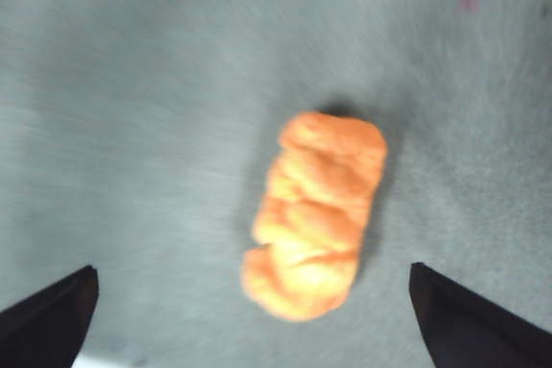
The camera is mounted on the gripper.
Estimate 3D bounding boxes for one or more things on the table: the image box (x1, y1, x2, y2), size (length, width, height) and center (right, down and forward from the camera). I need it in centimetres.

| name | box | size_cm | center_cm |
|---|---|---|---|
| orange crumpled cloth | [242, 112, 386, 321] | [10.8, 5.8, 4.5] | [2.1, 1.8, 23.9] |

